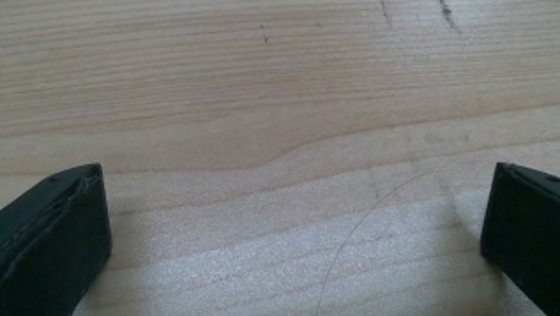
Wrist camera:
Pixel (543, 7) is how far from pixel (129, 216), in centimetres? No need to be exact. 15 centimetres.
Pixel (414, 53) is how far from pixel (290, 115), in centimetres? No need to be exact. 5 centimetres.
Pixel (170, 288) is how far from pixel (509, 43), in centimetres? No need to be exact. 13 centimetres.
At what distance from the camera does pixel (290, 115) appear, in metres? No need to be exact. 0.12 metres.
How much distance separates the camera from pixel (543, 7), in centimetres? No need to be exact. 14 centimetres.
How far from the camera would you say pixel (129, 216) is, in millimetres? 99 millimetres.
